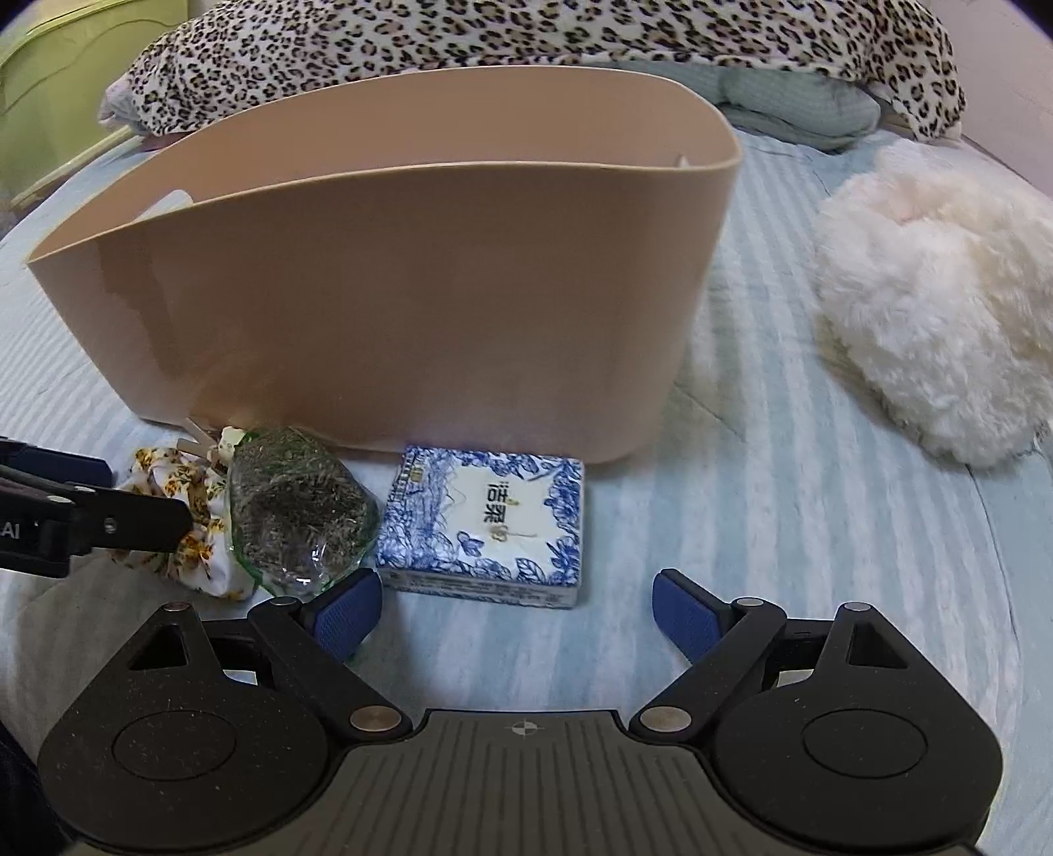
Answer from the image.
The blue-and-white patterned tissue pack: how wide?
=> About 6.2 cm
Measure how far the blue-and-white patterned tissue pack at (473, 524) and the tall beige plastic oval bin at (459, 257) are from each other.
=> About 7.9 cm
Where along the depth axis is the blue-and-white patterned tissue pack, counting from the camera?
=> About 14.9 cm
What's the depth of the tall beige plastic oval bin in this frame?
=> About 10.5 cm
